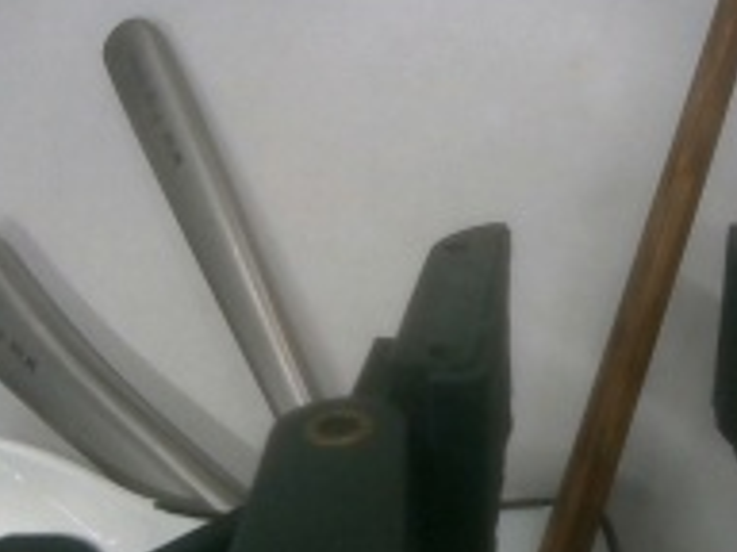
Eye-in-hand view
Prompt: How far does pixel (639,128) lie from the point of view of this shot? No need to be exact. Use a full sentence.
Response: Along the camera's viewing axis, pixel (639,128) is 5 inches out.

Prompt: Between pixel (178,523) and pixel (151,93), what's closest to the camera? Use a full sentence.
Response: For pixel (178,523) versus pixel (151,93), closer to the camera is pixel (178,523).

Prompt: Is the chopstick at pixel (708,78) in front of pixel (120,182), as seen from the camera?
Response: yes

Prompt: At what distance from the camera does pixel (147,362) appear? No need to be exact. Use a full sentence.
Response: From the viewpoint of this photo, pixel (147,362) is 6 inches away.

